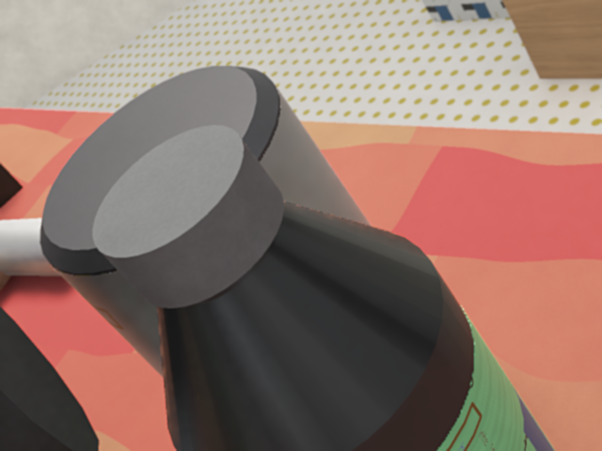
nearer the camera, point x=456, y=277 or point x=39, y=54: point x=456, y=277
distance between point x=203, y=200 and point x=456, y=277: 19 centimeters
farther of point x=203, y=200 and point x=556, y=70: point x=556, y=70
